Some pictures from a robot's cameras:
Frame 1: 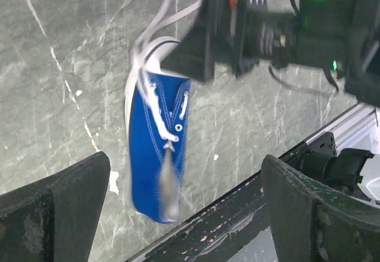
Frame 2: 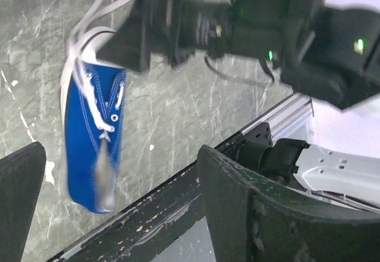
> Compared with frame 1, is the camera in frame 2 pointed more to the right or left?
right
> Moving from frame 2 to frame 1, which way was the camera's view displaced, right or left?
left
